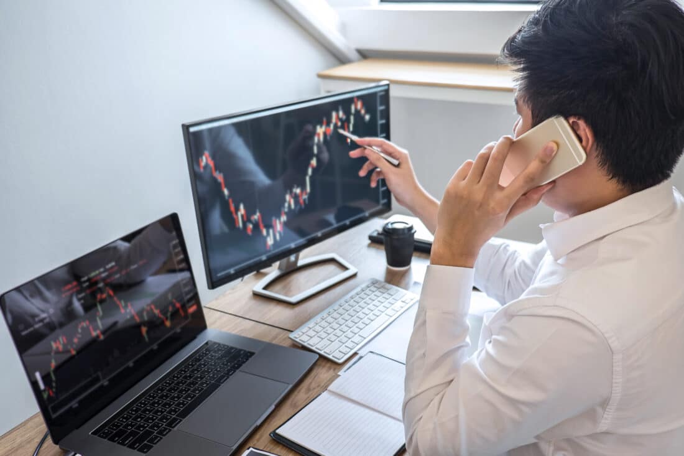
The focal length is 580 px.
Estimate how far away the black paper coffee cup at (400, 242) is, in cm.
139.8
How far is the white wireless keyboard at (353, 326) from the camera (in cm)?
120.5
